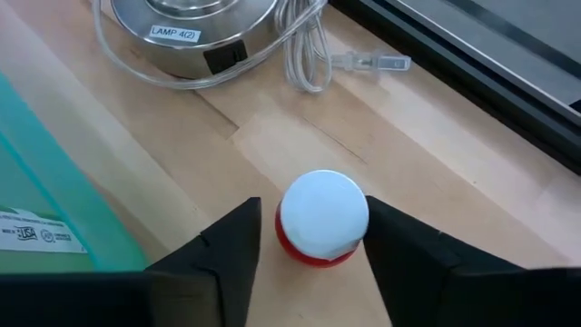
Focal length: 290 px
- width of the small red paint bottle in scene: 26 mm
